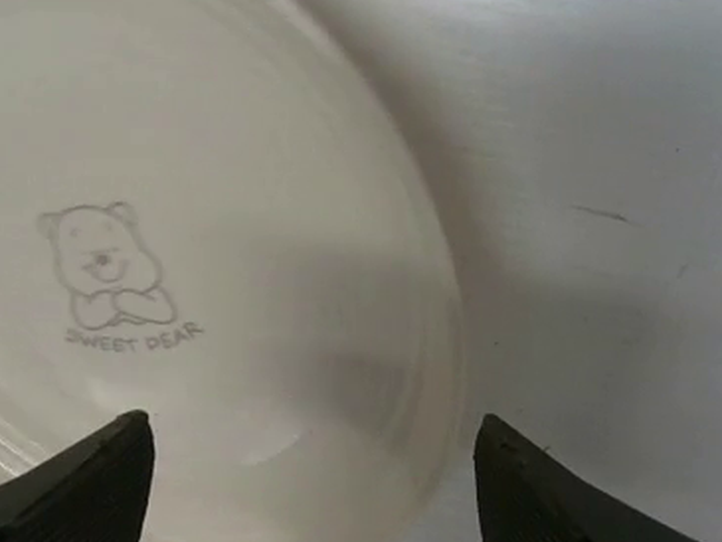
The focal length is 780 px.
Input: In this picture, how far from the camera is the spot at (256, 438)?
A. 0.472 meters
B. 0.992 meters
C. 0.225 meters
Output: C.
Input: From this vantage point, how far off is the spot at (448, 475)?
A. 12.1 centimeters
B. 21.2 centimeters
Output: B.
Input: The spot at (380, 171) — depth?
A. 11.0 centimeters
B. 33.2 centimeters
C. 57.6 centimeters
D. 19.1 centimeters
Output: D.
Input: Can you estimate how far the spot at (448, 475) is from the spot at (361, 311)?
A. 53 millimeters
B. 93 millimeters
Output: A.
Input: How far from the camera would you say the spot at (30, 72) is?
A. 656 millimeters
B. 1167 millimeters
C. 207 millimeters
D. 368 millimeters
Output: C.
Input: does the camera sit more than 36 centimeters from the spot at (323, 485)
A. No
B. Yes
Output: A.
